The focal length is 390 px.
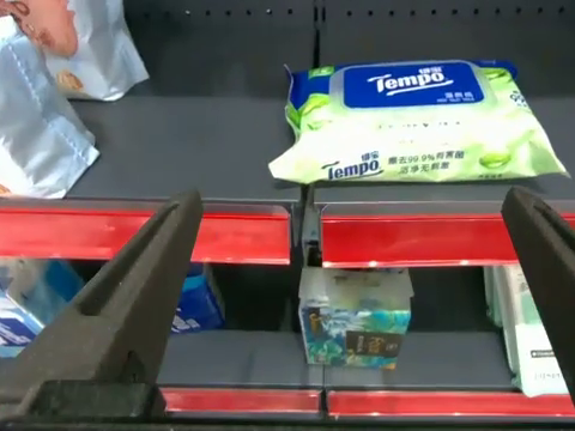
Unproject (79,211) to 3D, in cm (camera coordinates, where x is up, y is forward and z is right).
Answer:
(0.3, 30.3, -15.0)

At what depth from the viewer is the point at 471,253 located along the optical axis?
0.931 ft

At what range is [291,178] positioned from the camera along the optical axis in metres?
0.285

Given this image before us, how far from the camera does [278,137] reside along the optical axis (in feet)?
1.119

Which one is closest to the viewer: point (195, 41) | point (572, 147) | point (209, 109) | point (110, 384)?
point (110, 384)

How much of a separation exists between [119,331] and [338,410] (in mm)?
603

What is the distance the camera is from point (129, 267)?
0.092 meters

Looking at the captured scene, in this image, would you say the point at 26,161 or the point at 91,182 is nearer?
the point at 26,161

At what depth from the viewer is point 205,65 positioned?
0.429m

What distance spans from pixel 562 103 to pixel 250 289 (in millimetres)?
544

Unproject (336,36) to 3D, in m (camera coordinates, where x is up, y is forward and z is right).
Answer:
(0.208, 0.458, 0.058)

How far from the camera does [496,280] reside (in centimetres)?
60.2

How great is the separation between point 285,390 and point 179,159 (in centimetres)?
42.9

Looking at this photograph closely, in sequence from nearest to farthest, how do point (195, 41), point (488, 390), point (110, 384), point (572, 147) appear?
1. point (110, 384)
2. point (572, 147)
3. point (195, 41)
4. point (488, 390)

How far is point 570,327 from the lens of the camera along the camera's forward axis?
0.271ft

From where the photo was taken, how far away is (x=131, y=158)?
0.335 metres

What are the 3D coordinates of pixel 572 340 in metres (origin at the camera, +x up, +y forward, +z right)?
(-0.028, 0.083, 0.063)

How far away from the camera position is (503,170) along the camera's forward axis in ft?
0.896

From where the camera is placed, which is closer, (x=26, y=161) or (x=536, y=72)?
(x=26, y=161)

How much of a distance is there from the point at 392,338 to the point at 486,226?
0.930ft

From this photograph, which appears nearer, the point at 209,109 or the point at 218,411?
the point at 209,109

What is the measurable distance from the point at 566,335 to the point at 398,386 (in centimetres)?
57.2

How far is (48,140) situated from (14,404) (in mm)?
264
